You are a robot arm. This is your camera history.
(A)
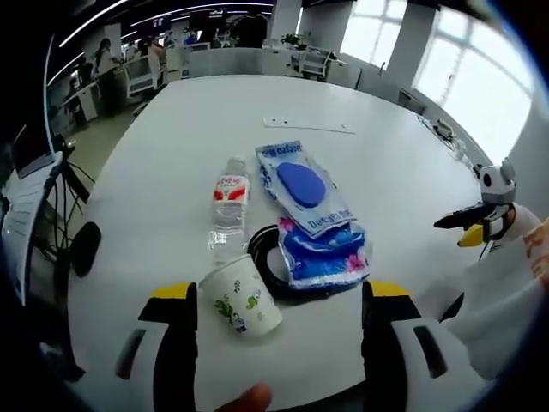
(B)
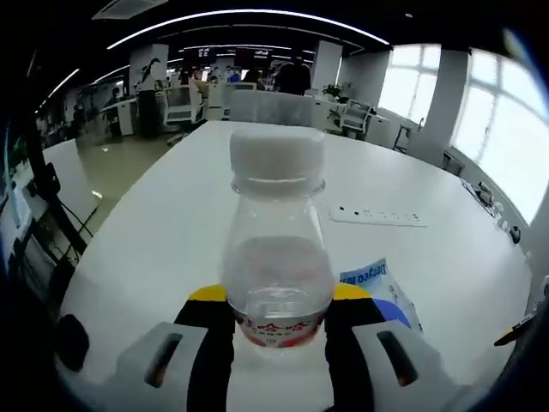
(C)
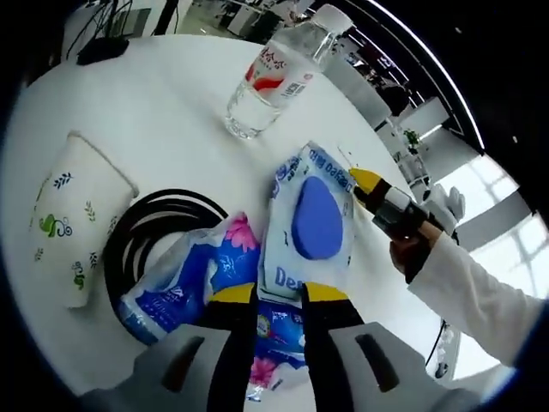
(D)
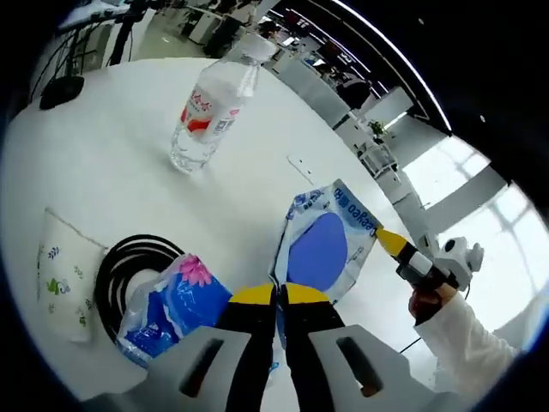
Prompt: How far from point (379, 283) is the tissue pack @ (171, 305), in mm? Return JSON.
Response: {"estimate_mm": 466}

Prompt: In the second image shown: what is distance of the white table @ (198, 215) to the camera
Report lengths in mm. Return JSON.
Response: {"estimate_mm": 290}

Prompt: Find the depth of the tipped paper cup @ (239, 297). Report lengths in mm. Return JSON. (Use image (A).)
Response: {"estimate_mm": 154}

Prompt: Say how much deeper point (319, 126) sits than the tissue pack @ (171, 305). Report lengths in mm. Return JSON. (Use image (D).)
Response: {"estimate_mm": 619}

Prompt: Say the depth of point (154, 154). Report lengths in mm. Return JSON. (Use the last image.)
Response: {"estimate_mm": 185}

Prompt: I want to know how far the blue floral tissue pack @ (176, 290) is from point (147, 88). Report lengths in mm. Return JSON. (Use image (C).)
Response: {"estimate_mm": 222}

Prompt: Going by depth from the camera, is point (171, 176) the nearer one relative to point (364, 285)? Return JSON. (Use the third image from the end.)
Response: {"estimate": false}

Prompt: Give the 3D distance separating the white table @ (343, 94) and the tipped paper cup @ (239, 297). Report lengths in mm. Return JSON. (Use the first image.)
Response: {"estimate_mm": 993}

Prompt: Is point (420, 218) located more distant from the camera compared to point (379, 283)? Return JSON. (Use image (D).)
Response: {"estimate": true}

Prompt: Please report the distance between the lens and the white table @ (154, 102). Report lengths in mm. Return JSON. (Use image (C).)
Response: {"estimate_mm": 142}

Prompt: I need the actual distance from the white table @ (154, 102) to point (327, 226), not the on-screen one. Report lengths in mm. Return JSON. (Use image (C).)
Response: {"estimate_mm": 242}

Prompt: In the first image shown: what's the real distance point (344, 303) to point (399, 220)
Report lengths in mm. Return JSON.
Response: {"estimate_mm": 223}

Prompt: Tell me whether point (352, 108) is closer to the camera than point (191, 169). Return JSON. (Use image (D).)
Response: {"estimate": false}

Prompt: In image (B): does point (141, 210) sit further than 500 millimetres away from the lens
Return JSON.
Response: {"estimate": false}

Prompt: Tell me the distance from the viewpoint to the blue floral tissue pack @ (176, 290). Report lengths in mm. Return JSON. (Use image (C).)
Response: {"estimate_mm": 77}

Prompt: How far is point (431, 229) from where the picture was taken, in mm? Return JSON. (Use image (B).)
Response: {"estimate_mm": 344}

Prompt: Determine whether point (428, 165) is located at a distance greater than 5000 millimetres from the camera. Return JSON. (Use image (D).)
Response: {"estimate": false}

